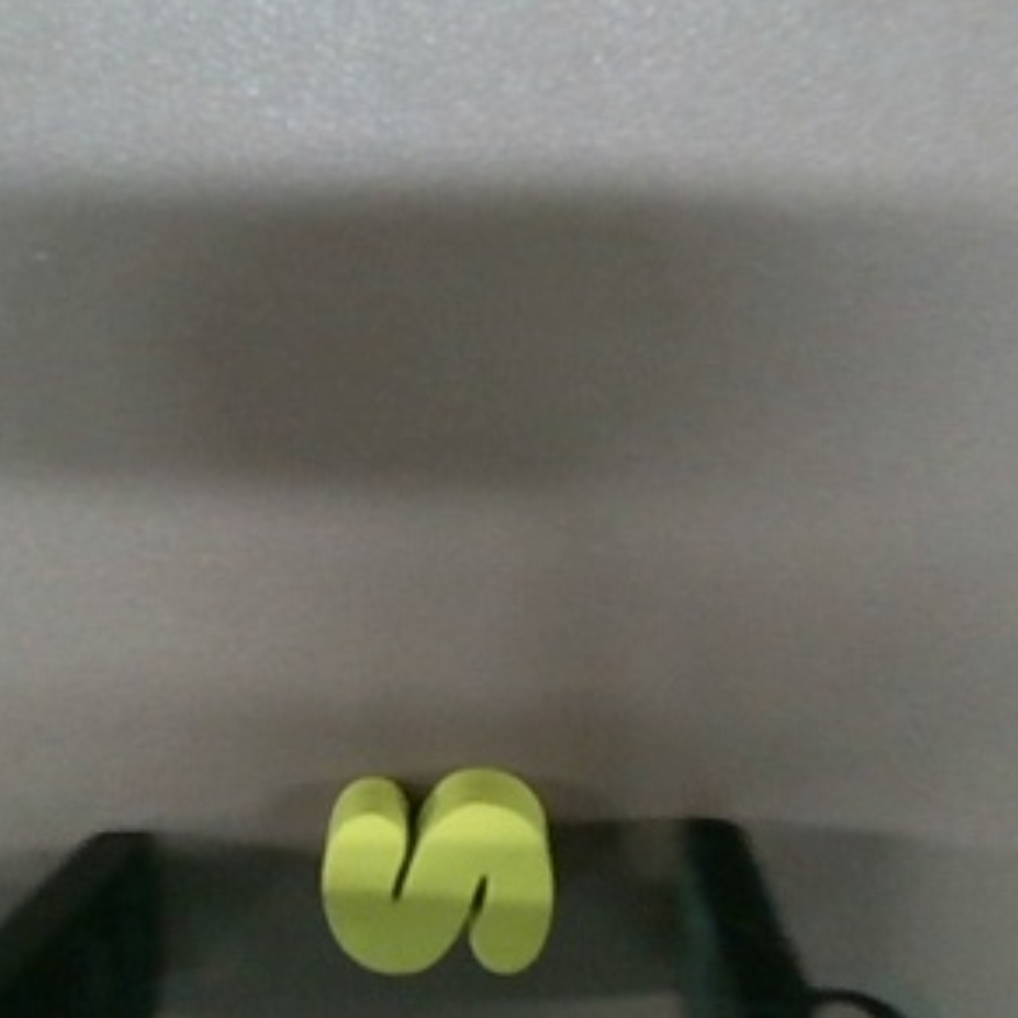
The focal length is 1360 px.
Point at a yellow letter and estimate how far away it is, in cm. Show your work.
Position in the image: (477, 865)
Edge pixels: (323, 872), (550, 872)
Apparent size = 550 - 323 = 227 px
Real size ~ 2.4 cm
Distance from the camera = focal length * real size / apparent size = 1360 * 2.4 / 227 = 14.4 cm
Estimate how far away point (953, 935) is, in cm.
15.3
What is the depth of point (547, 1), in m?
0.13
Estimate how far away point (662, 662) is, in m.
0.14
